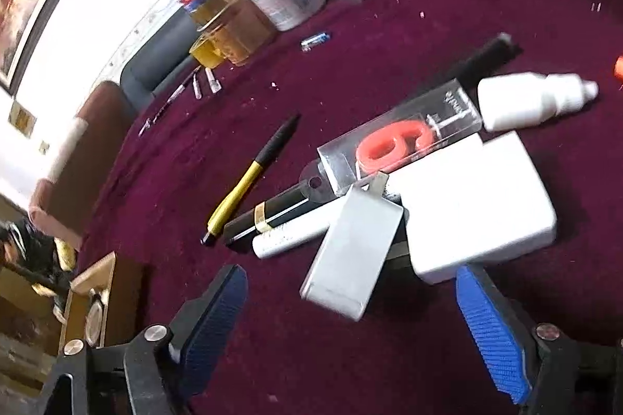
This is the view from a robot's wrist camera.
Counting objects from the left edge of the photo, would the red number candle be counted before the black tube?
no

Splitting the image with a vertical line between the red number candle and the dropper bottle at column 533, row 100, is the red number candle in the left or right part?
left

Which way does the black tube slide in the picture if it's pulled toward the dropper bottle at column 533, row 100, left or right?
right

